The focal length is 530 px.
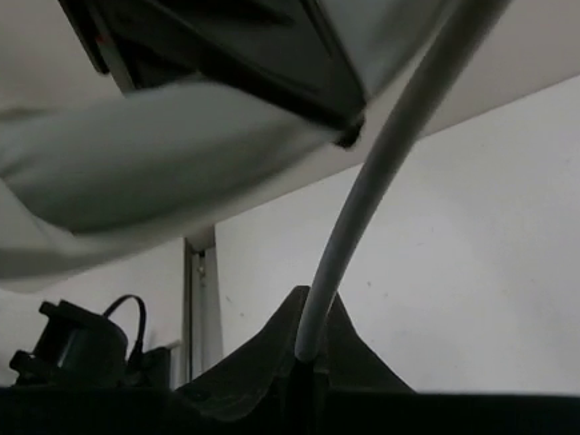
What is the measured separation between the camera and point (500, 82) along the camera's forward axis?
662 millimetres

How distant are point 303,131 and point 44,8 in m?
0.481

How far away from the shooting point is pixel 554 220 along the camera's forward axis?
19.38 inches

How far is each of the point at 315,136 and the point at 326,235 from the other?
45.0 cm

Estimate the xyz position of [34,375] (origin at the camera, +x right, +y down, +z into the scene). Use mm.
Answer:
(-173, 108, 366)

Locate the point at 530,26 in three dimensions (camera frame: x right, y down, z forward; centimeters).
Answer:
(29.7, -23.8, 62.9)

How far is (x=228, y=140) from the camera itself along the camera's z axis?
131 mm

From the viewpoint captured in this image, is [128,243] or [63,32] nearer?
[128,243]

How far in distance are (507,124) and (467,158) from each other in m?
0.077

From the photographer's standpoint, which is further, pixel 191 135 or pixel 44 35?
pixel 44 35

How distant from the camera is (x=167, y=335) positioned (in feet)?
1.863

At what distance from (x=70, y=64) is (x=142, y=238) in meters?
0.514

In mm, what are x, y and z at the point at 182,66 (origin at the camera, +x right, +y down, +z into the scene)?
(-33, -46, 165)

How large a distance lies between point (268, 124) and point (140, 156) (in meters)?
0.041

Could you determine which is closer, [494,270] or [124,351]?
[124,351]

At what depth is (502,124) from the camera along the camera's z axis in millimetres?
642

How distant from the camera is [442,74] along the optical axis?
6.3cm

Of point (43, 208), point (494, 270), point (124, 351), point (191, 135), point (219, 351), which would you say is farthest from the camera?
point (219, 351)

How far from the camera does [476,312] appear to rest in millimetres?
446

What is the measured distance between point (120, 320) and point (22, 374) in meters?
0.250

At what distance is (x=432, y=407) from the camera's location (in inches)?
1.26

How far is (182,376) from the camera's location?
525mm

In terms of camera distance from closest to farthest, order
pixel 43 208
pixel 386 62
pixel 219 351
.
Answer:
pixel 43 208 < pixel 386 62 < pixel 219 351
